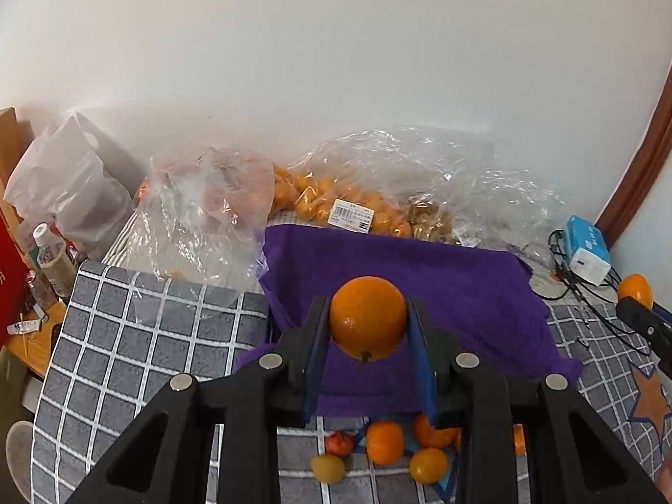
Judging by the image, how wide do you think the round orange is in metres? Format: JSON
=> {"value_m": 0.028}
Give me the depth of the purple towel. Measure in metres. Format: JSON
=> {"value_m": 0.375}
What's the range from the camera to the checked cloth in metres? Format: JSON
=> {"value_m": 0.209}
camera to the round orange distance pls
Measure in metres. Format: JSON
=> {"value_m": 0.100}
